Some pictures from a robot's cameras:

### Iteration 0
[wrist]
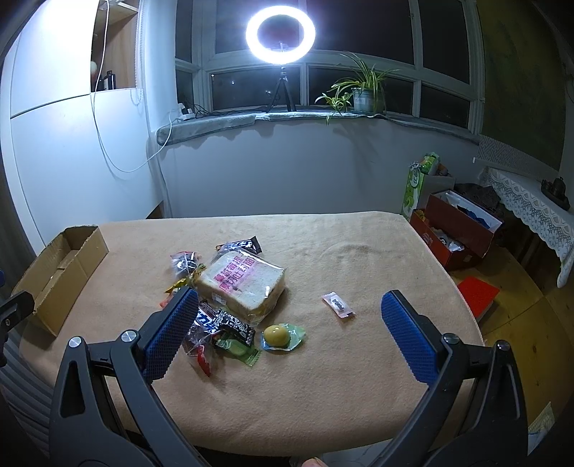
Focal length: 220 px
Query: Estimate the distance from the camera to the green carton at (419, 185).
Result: 798 millimeters.
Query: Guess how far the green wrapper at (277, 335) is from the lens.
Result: 226 millimeters.
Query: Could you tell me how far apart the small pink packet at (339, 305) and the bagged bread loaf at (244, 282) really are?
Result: 128 millimeters.

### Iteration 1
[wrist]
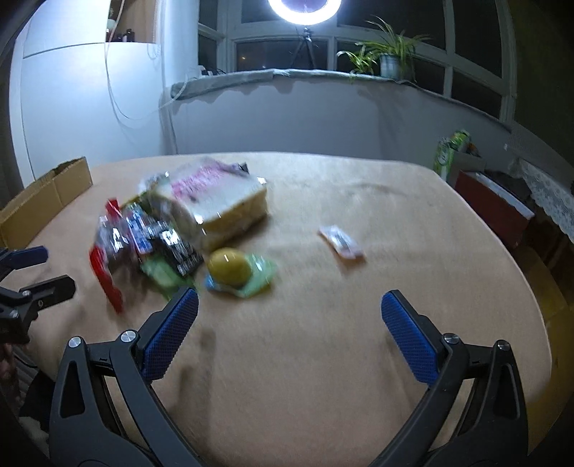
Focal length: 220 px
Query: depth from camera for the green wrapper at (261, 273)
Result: 150 millimeters.
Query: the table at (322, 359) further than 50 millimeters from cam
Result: Yes.
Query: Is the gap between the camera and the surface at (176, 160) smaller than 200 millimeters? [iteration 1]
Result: No.

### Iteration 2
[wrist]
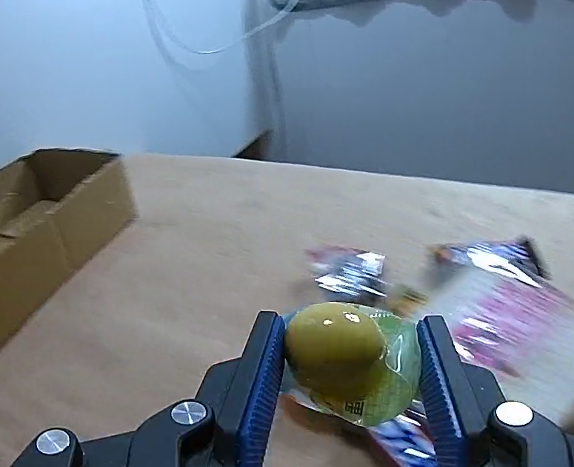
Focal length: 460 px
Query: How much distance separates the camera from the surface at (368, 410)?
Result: 118 millimeters.

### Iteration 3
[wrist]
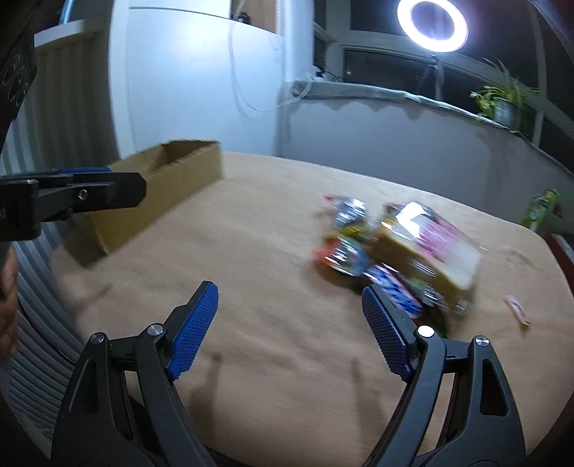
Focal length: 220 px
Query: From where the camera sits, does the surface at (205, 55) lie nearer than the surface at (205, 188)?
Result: No.
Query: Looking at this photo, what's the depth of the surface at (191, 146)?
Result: 384 millimeters.
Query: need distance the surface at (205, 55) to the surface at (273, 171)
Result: 371 millimeters.

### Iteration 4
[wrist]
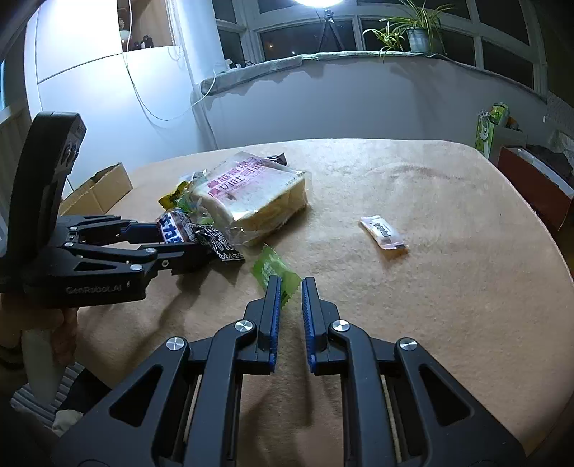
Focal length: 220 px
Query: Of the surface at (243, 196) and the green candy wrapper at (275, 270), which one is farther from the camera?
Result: The surface at (243, 196).
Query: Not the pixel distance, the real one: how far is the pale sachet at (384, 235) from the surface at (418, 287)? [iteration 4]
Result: 49 millimeters.

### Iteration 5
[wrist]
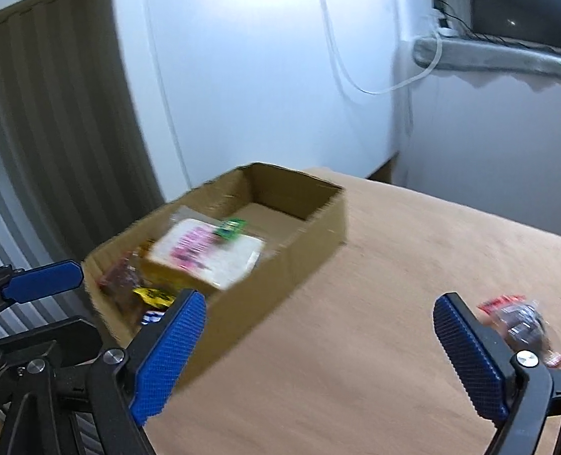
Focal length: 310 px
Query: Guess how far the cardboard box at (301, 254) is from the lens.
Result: 279 millimeters.
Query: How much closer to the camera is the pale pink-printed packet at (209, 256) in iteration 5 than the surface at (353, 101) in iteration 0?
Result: 499 millimeters.
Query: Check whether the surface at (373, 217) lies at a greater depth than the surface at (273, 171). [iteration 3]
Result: No.
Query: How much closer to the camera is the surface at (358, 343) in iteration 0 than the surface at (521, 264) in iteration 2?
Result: 42 millimeters.
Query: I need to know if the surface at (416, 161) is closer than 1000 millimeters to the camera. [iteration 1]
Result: Yes.
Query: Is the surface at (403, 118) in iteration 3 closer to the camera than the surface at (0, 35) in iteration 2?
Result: No.
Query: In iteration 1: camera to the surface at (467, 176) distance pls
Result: 542 millimeters.
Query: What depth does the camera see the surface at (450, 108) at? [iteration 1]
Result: 597 millimeters.
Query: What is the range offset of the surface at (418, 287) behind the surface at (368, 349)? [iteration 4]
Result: 60 millimeters.
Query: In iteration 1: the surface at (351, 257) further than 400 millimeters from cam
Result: No.
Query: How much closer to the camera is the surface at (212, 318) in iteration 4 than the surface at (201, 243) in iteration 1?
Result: 29 millimeters.
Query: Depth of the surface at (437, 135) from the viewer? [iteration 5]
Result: 703 millimeters.
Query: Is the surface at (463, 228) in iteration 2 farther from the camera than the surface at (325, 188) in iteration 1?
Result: Yes.
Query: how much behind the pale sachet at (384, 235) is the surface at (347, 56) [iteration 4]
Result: 393 millimeters.
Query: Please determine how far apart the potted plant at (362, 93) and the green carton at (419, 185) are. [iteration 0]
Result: 441 millimeters.
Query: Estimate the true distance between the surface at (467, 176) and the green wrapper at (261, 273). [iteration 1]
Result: 761 millimeters.
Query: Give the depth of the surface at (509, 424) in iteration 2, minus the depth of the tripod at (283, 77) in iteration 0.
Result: -665 millimeters.
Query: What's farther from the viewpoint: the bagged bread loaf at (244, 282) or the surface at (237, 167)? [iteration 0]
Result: The surface at (237, 167).
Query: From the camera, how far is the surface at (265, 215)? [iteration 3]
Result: 275 millimeters.
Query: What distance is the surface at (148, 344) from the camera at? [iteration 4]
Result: 117 millimeters.
